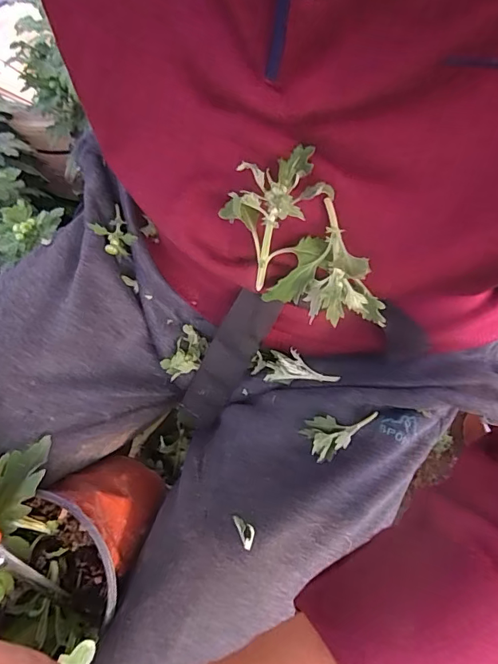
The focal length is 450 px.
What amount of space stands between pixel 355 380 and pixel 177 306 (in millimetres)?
145

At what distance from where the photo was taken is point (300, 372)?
32.2cm

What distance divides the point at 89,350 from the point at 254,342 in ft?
0.396

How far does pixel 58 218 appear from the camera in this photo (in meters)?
0.506

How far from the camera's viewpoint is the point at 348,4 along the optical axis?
178 millimetres

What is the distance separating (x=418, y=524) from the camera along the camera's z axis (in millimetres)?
189

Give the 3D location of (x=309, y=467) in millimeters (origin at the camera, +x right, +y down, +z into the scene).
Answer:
(39, 88, 294)

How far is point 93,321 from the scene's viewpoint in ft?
1.081

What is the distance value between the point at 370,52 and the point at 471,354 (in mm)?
254

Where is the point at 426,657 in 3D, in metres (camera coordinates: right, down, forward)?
(0.053, 0.097, 0.134)

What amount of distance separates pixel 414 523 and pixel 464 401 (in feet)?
0.500

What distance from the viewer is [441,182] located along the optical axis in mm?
213

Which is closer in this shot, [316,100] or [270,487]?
[316,100]

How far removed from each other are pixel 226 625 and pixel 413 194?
25.1 cm

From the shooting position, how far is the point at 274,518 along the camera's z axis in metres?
0.274

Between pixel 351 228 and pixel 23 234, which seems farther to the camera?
pixel 23 234

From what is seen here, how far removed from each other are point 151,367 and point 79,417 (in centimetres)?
6.8

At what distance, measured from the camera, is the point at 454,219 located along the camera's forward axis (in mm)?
214

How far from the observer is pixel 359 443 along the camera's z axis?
0.303 metres

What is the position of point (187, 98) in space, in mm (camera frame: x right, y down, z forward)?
(-37, -139, 270)

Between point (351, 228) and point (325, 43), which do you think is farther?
point (351, 228)

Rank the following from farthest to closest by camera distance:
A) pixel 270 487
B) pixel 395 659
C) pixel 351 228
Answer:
1. pixel 270 487
2. pixel 351 228
3. pixel 395 659

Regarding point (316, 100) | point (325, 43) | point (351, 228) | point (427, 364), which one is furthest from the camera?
point (427, 364)
